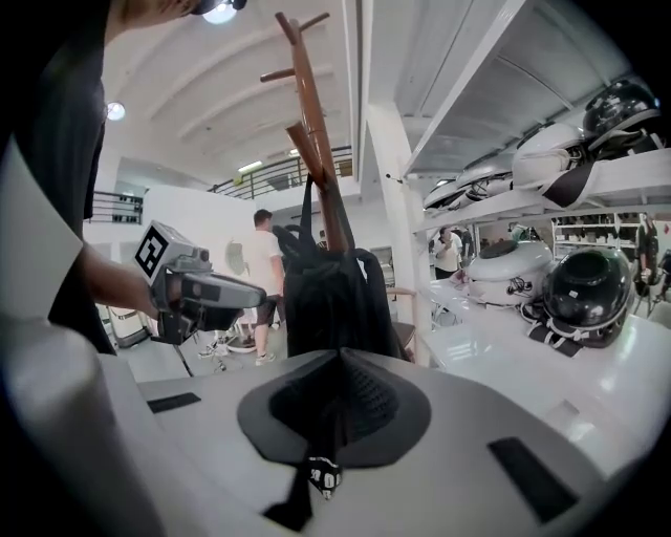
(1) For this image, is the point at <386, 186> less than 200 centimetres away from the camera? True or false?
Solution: True.
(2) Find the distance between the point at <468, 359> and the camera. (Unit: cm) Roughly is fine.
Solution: Around 79 centimetres.
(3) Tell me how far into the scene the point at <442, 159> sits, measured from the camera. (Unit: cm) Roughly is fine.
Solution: Around 84 centimetres.
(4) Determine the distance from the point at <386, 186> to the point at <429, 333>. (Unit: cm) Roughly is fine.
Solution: Around 134 centimetres.
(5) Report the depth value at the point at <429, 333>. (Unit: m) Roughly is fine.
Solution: Around 1.24 metres.
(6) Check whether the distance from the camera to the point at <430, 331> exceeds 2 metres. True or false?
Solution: False.
